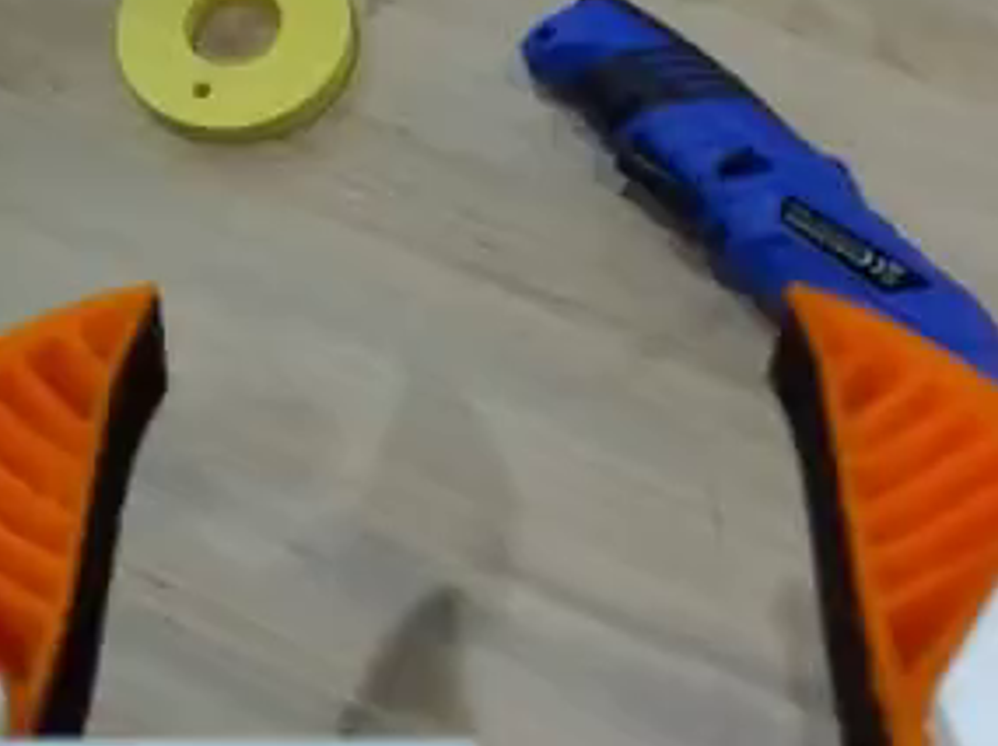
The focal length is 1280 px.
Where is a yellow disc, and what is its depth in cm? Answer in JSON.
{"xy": [257, 96], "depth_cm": 46.8}
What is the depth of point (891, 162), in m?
0.461
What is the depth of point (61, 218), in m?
0.471
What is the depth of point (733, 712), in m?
0.396
